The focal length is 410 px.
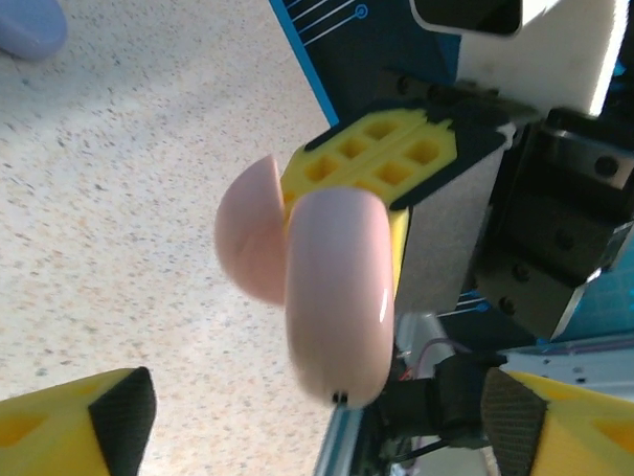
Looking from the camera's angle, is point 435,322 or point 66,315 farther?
point 435,322

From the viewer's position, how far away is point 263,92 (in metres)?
0.452

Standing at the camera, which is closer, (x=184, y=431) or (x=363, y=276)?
(x=363, y=276)

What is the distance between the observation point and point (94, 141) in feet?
0.837

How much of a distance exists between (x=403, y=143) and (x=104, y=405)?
9.8 centimetres

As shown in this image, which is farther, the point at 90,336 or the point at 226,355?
the point at 226,355

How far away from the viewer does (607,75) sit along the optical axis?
0.123 m

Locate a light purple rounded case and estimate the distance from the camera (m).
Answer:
[20,23], 0.214 m

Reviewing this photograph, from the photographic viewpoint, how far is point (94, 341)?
221 millimetres

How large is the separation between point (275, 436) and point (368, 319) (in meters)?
0.294

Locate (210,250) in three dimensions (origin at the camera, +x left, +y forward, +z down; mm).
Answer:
(83, 317, 10)

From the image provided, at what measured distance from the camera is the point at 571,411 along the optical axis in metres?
0.072

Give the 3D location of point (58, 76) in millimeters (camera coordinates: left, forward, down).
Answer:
(158, 245, -98)

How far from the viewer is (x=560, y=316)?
0.127 m

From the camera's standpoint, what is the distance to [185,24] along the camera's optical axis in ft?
1.199

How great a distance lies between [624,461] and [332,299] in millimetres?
50

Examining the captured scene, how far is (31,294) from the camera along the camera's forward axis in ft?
0.658

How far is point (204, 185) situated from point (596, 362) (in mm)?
392
